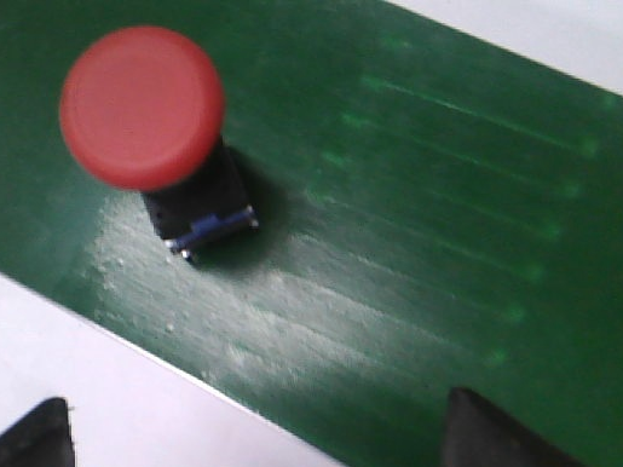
<question>How far apart are the jaw tips and the red button located at (x=142, y=103)? Roughly is fine.</question>
<answer>About 8 centimeters straight-line.</answer>
